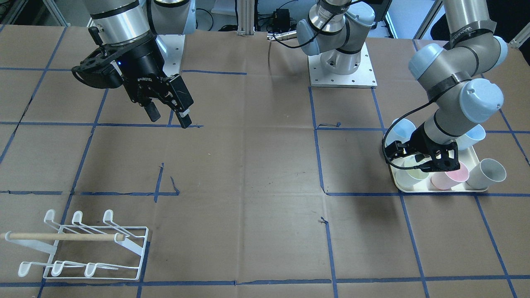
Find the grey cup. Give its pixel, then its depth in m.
(488, 171), 0.882 m
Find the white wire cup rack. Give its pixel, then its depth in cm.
(108, 251), 75.7 cm
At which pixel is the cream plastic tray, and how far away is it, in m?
(465, 188), 0.892 m
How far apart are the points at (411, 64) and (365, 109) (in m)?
0.41
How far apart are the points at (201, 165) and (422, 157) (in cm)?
64.6
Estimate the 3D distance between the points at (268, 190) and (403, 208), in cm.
40.5
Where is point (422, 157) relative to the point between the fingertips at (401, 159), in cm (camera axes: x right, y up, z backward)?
4.8, 0.7, 2.5
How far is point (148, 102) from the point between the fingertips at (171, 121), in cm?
6.0
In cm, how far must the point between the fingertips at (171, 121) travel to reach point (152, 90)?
9.1
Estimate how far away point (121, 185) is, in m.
0.85
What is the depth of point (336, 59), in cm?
106.8
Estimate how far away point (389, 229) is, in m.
0.82
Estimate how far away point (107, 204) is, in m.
0.82
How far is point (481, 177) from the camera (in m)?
0.85
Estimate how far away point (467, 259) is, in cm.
78.8
